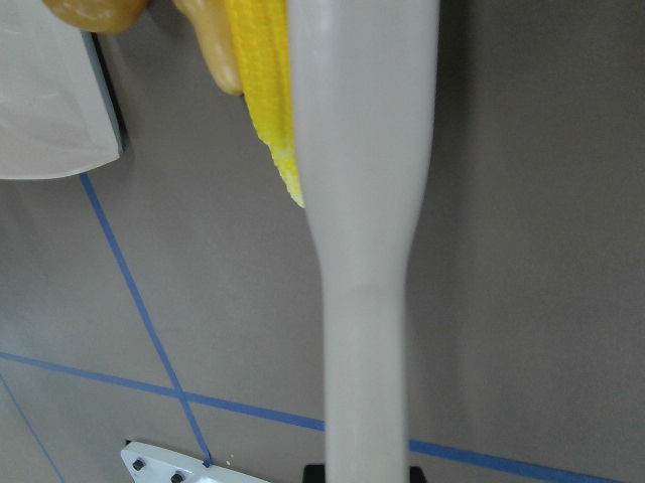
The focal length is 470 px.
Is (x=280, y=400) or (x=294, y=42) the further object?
(x=280, y=400)

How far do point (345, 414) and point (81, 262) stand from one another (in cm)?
35.1

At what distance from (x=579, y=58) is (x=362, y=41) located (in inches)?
4.03

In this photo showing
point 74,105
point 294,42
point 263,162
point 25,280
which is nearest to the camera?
point 294,42

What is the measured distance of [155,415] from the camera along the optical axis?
44.9 cm

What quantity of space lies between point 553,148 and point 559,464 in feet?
0.547

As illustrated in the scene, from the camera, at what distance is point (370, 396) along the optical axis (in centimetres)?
11.3

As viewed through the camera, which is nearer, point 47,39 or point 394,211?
point 394,211

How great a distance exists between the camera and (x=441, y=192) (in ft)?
0.684

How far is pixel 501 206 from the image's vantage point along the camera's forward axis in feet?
0.649

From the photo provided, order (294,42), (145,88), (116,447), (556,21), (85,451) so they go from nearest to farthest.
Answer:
(294,42)
(556,21)
(145,88)
(116,447)
(85,451)

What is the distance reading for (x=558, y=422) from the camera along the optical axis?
0.751ft

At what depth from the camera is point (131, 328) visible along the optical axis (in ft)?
1.310

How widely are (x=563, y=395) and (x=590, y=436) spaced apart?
0.025 metres

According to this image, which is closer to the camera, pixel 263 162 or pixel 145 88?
pixel 263 162

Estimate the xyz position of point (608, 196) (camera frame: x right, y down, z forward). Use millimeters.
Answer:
(108, -16, 176)

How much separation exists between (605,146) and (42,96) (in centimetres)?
32.6

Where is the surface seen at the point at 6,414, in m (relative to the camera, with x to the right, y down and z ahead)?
(-0.484, 0.266, 0.707)

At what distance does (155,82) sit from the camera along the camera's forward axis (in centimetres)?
26.5

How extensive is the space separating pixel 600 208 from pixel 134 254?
302 millimetres

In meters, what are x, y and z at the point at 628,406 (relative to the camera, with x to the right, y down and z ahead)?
(0.136, 0.074, 0.208)

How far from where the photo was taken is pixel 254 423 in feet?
1.204

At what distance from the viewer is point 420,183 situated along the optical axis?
0.115 meters
